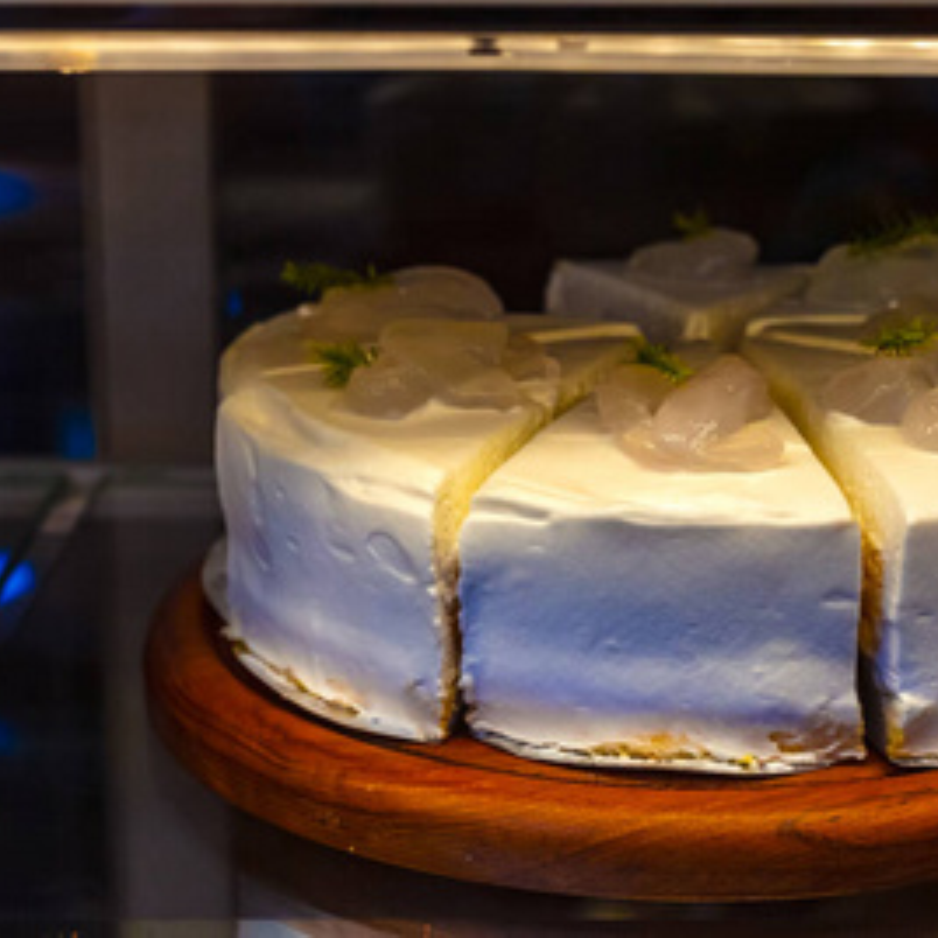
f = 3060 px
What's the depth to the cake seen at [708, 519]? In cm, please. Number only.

69.1

